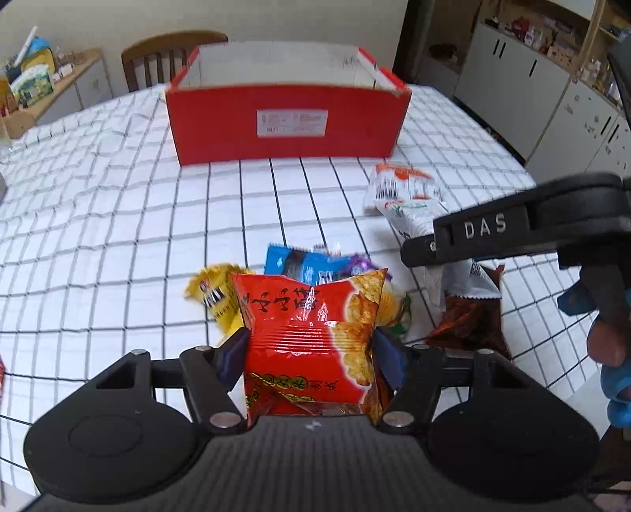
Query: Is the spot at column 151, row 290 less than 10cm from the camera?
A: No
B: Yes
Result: A
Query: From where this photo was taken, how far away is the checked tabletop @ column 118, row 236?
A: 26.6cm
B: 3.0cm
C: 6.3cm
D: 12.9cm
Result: A
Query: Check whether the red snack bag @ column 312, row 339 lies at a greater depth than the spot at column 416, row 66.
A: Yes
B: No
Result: B
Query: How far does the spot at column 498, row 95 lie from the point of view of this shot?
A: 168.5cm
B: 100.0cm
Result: A
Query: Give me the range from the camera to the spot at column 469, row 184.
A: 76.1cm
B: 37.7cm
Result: B
